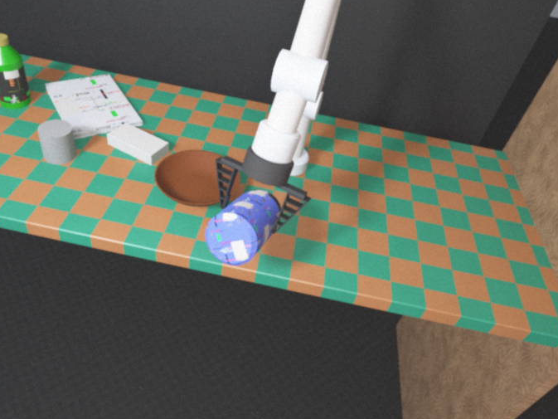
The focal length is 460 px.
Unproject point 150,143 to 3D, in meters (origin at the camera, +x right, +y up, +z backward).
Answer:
(-0.258, 0.133, -0.904)

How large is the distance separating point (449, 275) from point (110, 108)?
0.77 metres

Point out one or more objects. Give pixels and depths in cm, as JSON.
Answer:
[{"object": "box", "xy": [138, 143], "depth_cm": 89.6}, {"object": "jar", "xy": [242, 227], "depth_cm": 59.9}, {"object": "bowl", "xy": [191, 177], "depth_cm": 88.1}, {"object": "cylinder", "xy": [57, 141], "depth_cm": 81.9}]

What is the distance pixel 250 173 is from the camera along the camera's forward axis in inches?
23.92

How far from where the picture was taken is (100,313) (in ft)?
5.00

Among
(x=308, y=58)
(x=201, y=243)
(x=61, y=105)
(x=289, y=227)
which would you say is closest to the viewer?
(x=308, y=58)

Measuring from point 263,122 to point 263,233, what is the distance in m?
0.15

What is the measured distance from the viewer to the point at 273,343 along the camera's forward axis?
155.5cm

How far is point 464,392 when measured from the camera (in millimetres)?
1095

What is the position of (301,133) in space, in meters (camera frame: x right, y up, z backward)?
(0.043, 0.146, -0.884)

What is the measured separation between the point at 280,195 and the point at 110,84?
1.695ft

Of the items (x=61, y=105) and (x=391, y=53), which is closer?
(x=61, y=105)

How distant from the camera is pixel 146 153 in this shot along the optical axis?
2.886ft

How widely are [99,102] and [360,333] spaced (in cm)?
115.7

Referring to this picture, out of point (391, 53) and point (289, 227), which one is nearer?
point (289, 227)

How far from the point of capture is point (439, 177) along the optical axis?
1.02 meters

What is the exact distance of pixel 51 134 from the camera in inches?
32.17

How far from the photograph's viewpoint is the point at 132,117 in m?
0.98
